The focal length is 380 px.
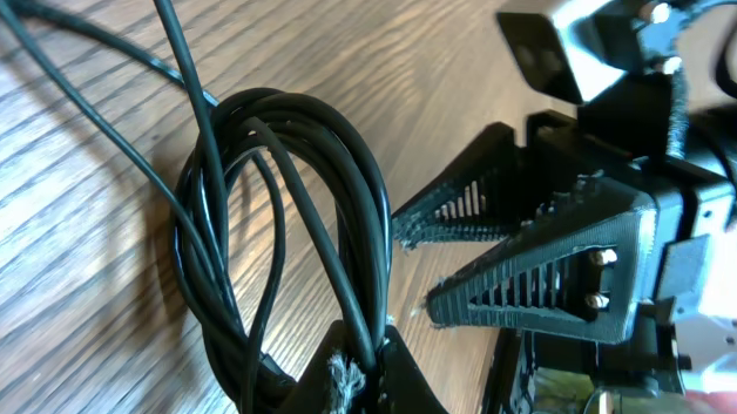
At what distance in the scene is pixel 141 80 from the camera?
0.481ft

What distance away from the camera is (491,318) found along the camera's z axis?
0.14 meters

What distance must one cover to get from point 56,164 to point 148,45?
0.191 ft

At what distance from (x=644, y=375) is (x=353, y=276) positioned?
0.39 m

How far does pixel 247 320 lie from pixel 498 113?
0.44m

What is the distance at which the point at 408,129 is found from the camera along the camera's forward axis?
1.020 feet

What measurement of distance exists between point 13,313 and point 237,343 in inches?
2.58

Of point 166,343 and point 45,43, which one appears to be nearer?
point 45,43

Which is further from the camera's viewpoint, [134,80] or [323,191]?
[323,191]

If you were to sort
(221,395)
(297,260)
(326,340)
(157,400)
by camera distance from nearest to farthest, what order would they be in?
1. (326,340)
2. (157,400)
3. (221,395)
4. (297,260)

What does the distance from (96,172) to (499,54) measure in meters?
0.52

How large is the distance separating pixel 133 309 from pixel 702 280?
0.696ft

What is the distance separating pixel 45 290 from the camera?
0.392 ft

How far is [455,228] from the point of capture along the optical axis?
201 millimetres

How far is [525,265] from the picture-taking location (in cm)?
13.3

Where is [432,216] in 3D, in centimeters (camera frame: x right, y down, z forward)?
(3.3, 0.5, 19.7)

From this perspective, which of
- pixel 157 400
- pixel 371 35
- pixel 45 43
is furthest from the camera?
pixel 371 35

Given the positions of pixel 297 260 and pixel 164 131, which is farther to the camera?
pixel 297 260

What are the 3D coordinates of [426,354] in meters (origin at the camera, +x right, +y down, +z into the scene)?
(0.048, 0.122, 0.313)

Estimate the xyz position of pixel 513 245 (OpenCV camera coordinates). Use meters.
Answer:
(0.051, 0.014, 0.135)

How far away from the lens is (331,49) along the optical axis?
239 mm

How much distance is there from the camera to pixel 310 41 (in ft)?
0.73

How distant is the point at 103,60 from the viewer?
0.448 ft
